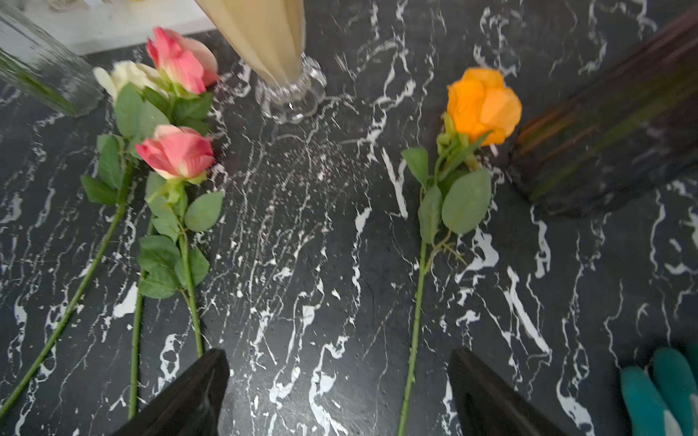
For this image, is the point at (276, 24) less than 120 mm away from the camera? nope
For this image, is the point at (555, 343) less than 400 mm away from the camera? yep
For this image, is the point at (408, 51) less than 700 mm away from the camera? yep
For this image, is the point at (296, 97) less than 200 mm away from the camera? nope
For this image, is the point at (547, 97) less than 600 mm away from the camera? yep
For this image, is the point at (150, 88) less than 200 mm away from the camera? nope
